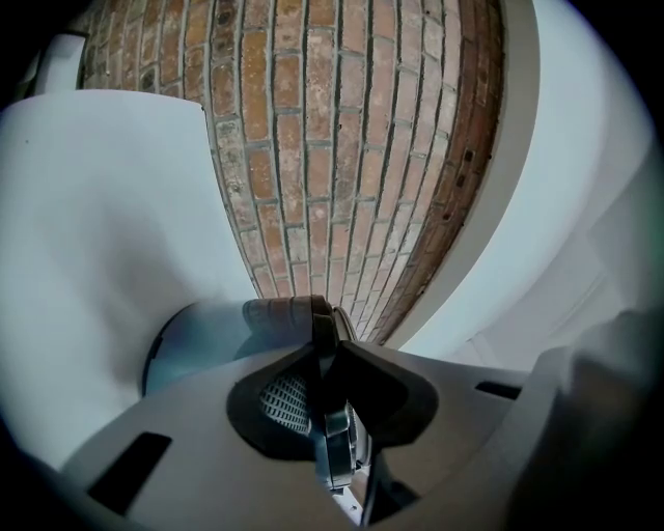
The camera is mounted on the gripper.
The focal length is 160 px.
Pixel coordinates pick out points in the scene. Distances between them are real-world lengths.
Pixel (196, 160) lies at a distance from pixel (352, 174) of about 11.8 inches.
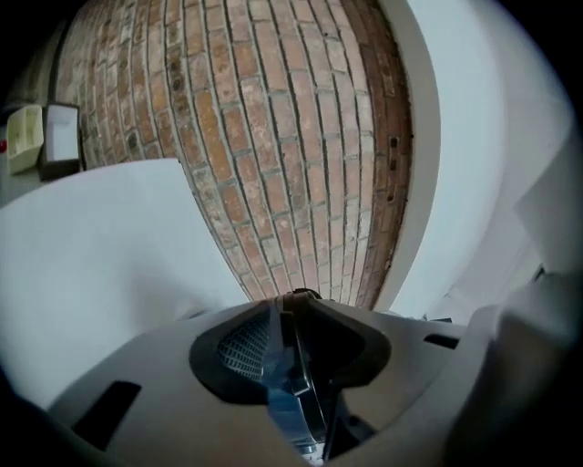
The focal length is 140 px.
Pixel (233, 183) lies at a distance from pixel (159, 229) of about 7.9 inches.
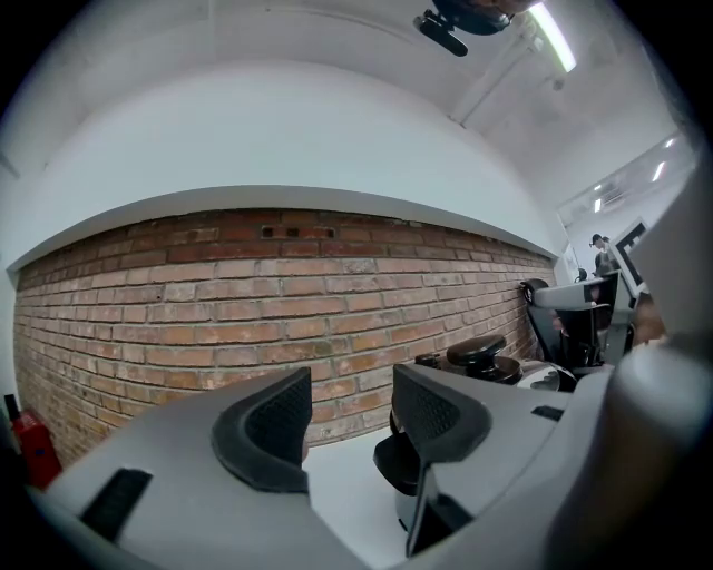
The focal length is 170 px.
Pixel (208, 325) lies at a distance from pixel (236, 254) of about 8.3 inches.
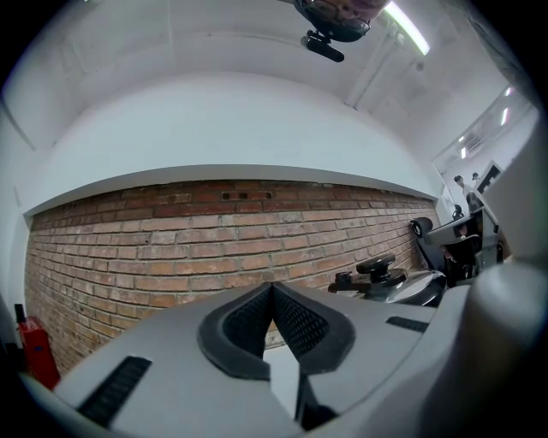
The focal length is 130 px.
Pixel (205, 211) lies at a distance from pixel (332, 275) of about 23.7 inches.
